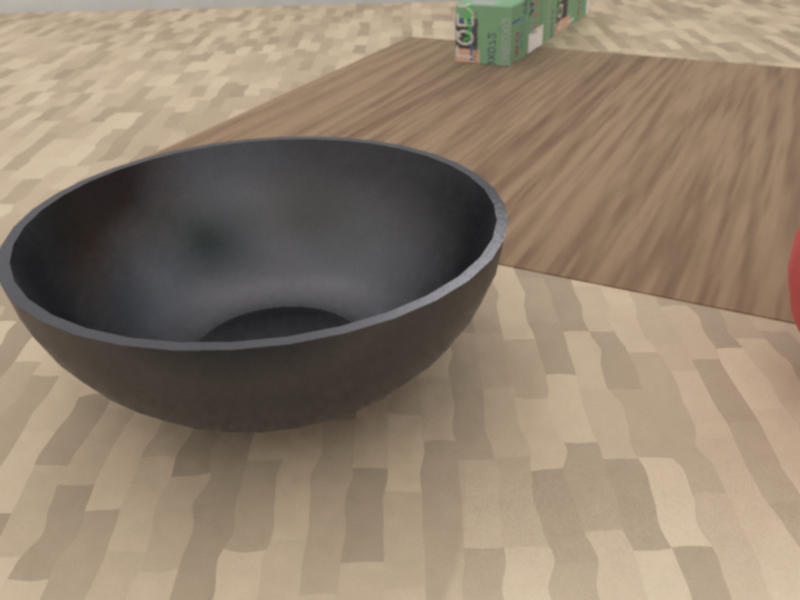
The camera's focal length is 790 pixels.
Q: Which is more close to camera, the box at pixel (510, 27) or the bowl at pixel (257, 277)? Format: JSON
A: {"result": "bowl"}
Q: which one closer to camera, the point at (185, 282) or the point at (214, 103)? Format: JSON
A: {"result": "point at (185, 282)"}
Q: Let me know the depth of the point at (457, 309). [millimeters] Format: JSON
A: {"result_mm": 187}
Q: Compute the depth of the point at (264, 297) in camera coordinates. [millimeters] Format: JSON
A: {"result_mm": 269}
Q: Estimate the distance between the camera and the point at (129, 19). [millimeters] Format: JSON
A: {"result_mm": 743}
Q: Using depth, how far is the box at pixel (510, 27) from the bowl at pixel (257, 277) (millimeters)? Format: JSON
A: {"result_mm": 338}
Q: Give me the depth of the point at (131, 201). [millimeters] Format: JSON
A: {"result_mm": 259}
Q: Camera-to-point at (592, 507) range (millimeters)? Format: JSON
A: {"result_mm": 188}
